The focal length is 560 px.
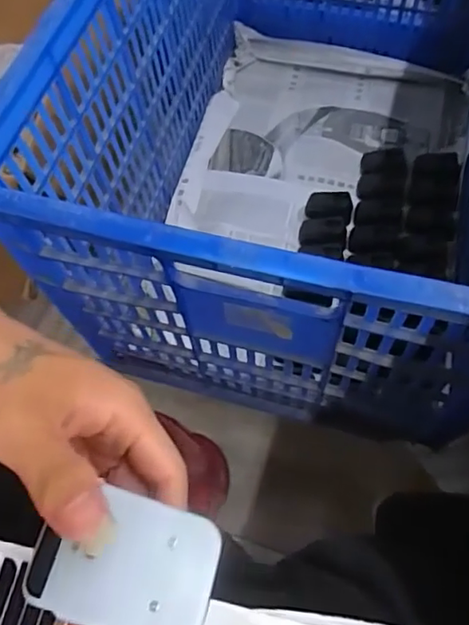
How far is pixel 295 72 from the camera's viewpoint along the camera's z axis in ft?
3.03

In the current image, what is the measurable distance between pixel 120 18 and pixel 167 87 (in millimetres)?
173

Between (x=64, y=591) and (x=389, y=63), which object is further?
(x=389, y=63)

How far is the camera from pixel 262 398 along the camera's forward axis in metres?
0.73

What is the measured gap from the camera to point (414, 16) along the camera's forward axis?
0.82 metres

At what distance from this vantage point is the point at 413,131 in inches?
34.20

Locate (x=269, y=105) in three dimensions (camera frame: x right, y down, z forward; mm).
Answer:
(60, -350, 901)

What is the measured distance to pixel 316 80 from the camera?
92.1 cm

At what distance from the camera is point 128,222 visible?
371 mm

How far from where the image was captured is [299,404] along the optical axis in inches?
28.16

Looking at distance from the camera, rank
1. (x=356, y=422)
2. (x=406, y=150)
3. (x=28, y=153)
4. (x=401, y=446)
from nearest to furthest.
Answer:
(x=28, y=153) → (x=356, y=422) → (x=406, y=150) → (x=401, y=446)

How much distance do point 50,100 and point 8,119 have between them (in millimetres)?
68

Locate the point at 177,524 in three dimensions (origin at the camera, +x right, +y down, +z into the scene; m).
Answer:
(-0.022, 0.079, 0.228)

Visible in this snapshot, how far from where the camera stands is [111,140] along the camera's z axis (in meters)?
0.60

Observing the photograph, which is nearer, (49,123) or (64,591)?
(64,591)

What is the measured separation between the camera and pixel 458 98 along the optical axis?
2.847ft

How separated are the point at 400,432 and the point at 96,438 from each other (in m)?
0.49

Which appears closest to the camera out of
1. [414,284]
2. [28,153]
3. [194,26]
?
[414,284]

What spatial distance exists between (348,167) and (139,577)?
72.7 cm

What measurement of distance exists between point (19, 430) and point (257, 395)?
507 millimetres

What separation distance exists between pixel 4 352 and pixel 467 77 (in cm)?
88.9

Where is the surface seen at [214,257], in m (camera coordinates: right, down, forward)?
(-0.012, -0.037, 0.360)

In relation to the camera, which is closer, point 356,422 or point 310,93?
point 356,422
